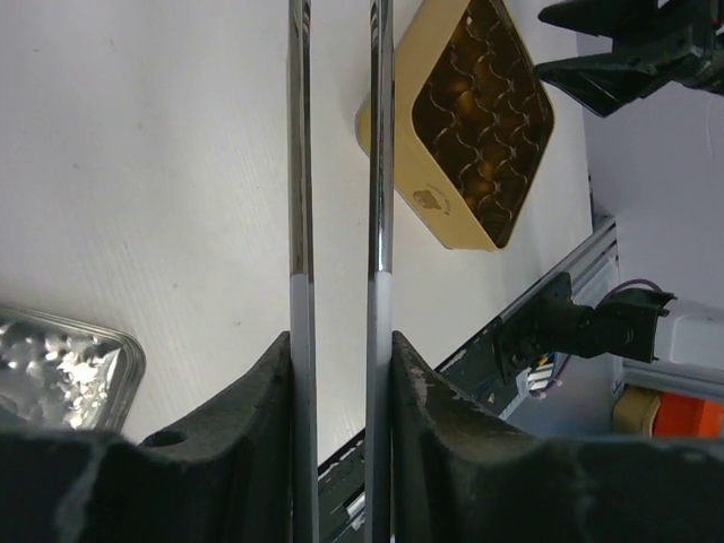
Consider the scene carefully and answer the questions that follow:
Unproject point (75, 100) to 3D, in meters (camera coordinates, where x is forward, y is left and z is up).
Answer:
(0.250, 0.150, 0.090)

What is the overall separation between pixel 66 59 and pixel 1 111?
4.2 centimetres

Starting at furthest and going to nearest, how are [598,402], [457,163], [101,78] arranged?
[598,402]
[457,163]
[101,78]

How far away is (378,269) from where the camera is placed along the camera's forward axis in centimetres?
11.4

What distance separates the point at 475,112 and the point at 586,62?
0.10 metres

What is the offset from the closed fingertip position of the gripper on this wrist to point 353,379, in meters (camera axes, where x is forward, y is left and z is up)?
(0.264, 0.001, -0.072)

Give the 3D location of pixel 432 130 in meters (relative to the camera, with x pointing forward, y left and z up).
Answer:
(0.396, -0.057, 0.113)

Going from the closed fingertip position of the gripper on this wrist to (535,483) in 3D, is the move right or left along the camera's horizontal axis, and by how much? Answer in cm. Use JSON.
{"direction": "right", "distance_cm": 1.9}

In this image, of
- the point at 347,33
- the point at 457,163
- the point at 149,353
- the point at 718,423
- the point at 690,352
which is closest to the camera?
the point at 149,353

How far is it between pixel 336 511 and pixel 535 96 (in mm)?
432

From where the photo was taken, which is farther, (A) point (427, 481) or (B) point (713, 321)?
(B) point (713, 321)

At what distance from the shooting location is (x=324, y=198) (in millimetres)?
376

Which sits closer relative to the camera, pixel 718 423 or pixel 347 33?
pixel 347 33

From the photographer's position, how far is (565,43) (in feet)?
2.14

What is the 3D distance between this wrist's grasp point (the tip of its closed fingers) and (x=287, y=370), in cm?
4.3

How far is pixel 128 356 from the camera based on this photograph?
0.28m

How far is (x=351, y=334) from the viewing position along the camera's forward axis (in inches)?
16.05

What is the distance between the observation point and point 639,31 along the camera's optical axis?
43.0 cm

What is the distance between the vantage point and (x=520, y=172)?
48.2 centimetres

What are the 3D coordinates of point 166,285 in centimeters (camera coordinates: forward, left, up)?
(29.3, 11.9, -0.9)

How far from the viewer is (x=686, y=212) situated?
2.472 feet

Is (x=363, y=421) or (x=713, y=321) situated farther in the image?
(x=713, y=321)

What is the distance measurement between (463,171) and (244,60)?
0.20m

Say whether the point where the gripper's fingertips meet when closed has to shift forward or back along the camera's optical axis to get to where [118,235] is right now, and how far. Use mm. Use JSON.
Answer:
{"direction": "forward", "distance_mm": 122}

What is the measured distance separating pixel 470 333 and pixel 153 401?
34.7cm

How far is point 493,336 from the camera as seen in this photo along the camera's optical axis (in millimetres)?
570

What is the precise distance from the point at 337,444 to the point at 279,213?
0.648ft
